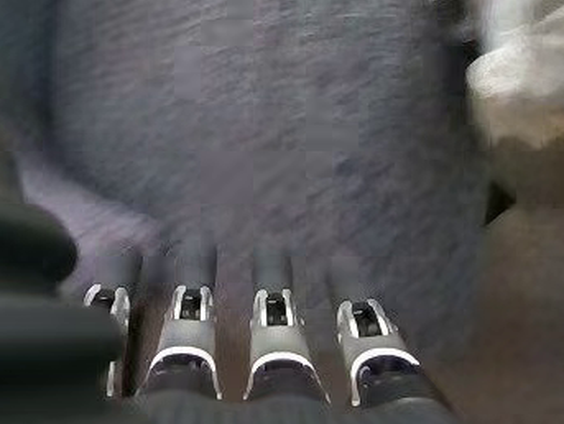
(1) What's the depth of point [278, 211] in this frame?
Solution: Approximately 32.4 centimetres.
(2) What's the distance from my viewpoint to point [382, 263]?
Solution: Approximately 31.1 centimetres.
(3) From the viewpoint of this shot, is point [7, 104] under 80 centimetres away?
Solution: Yes.
